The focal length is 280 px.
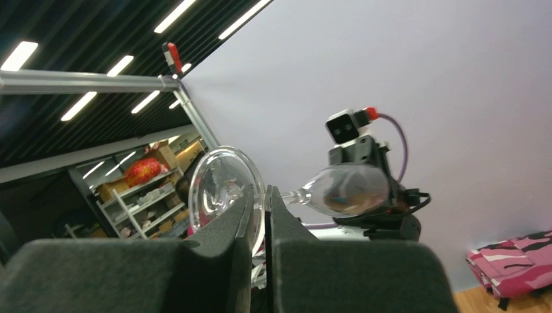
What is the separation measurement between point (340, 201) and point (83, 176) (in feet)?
15.762

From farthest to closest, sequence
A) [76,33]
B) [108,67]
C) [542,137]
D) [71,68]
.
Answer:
[108,67], [71,68], [76,33], [542,137]

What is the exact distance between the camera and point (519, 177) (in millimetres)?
686

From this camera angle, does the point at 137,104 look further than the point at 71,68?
Yes

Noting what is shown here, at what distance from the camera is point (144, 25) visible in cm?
246.1

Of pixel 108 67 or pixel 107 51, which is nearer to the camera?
pixel 107 51

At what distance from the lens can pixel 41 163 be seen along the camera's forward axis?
11.825ft

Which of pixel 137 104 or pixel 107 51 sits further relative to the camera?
pixel 137 104

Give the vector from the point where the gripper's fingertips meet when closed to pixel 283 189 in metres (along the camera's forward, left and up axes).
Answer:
(0.721, -0.037, -0.087)

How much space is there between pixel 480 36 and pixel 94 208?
466.2cm

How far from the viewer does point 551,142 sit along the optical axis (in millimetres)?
652

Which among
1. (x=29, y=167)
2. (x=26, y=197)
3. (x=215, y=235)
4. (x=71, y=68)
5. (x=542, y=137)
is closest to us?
(x=215, y=235)

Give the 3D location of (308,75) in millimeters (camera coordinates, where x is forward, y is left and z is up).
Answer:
(771, -98, 217)

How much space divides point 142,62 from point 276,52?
2739mm

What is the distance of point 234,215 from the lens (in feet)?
0.323

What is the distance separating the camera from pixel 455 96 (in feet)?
2.242

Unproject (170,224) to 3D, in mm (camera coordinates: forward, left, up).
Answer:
(4392, 1614, -1096)

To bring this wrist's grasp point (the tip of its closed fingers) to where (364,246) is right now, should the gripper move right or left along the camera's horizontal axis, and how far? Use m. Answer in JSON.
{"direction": "right", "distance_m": 0.017}

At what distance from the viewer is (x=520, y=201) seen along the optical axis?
69.7 centimetres

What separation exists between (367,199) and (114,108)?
4.063 meters

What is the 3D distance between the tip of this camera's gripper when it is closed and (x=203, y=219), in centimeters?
4.3

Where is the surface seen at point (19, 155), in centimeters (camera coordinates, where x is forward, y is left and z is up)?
(323.6, 297.0, -0.7)

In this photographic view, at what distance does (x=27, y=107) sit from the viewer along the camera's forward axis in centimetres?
262.8

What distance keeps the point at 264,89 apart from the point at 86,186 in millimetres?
4291

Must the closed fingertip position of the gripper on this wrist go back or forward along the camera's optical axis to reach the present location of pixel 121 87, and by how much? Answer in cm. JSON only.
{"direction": "forward", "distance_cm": 51.0}

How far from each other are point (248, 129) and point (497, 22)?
66.6cm

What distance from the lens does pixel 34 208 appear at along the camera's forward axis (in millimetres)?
3799
